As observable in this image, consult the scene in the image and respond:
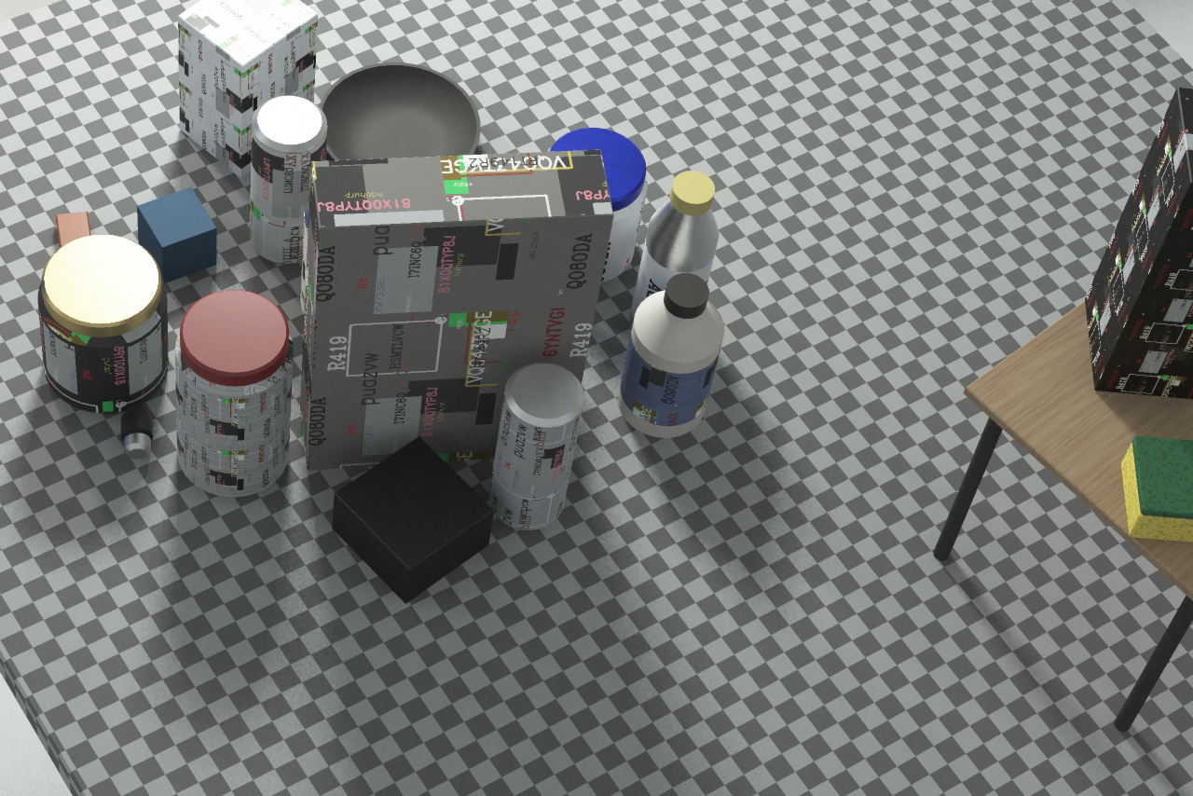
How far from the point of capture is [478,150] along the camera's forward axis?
2.045 m

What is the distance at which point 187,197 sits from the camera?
193.0 centimetres

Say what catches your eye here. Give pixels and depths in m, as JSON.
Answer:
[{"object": "can", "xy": [283, 173], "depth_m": 1.871}, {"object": "box", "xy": [240, 69], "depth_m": 1.904}]

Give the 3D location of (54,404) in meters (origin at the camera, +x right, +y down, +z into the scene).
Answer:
(-0.381, 0.004, 1.863)

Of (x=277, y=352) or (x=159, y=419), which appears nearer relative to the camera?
(x=277, y=352)

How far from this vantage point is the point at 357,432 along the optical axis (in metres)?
1.826

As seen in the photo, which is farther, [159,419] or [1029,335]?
[1029,335]

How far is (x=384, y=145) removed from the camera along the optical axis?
2031 mm

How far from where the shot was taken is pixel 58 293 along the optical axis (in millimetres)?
1791

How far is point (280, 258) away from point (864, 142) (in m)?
0.479

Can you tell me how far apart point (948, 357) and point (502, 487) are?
378 mm

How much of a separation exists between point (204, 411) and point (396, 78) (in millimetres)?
410

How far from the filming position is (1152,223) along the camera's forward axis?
1632 millimetres

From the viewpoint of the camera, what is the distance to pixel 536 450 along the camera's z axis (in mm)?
1764

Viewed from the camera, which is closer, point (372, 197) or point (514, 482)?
point (372, 197)

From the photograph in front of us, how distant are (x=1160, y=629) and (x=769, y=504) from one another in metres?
0.288

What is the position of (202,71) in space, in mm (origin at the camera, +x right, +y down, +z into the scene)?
(-289, -240, 1944)

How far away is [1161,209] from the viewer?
161.5 cm
